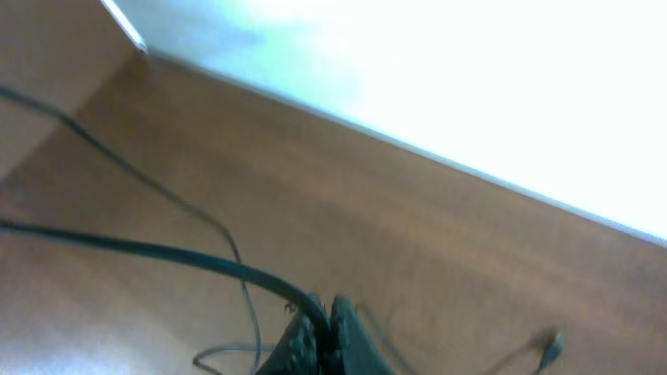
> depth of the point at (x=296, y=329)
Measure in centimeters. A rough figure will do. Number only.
7
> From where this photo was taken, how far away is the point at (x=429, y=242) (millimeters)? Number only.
468
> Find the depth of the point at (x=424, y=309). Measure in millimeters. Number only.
429
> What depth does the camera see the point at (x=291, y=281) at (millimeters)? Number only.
474
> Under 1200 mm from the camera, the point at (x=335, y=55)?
yes
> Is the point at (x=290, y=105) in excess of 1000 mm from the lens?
no
